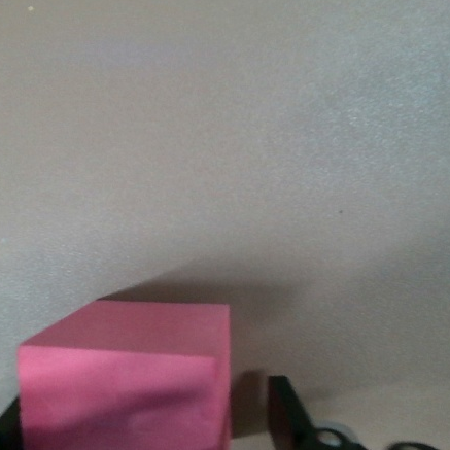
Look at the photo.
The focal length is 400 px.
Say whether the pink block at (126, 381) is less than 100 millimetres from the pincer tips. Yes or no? Yes.
